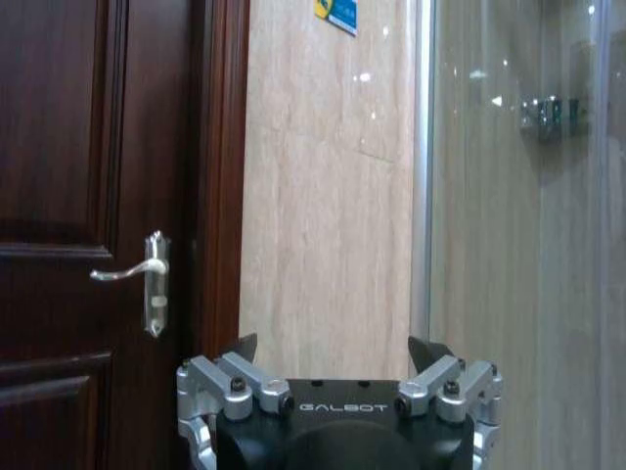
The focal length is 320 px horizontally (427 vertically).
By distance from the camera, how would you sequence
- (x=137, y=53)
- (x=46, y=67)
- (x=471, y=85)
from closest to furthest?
(x=46, y=67) → (x=137, y=53) → (x=471, y=85)

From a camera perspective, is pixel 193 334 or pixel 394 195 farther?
pixel 394 195

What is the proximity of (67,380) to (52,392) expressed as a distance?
2.2 cm

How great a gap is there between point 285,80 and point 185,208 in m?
0.271

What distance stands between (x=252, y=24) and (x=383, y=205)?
1.386 ft

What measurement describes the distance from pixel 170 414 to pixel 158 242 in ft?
0.802

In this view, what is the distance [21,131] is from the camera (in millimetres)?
481

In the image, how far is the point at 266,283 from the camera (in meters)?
0.611

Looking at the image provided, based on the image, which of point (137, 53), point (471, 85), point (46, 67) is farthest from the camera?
point (471, 85)

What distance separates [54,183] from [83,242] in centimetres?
8.0

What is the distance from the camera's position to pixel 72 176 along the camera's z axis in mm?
516

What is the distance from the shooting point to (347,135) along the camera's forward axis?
729mm

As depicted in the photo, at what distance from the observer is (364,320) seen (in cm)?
75.5

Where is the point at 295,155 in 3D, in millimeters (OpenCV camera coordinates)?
(-49, -128, 651)

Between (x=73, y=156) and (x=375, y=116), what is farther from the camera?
(x=375, y=116)

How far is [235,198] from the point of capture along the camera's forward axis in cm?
55.4

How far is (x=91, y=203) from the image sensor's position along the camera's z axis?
0.530 metres

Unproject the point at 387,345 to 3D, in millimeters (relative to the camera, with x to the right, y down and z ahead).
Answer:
(171, 200, 800)

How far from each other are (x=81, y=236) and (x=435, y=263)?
79.0cm

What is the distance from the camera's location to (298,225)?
652mm

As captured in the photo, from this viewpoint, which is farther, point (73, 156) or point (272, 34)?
point (272, 34)

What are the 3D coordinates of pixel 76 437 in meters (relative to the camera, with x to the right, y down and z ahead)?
(-0.399, 0.244, 0.518)

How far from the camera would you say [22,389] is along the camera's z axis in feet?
1.577
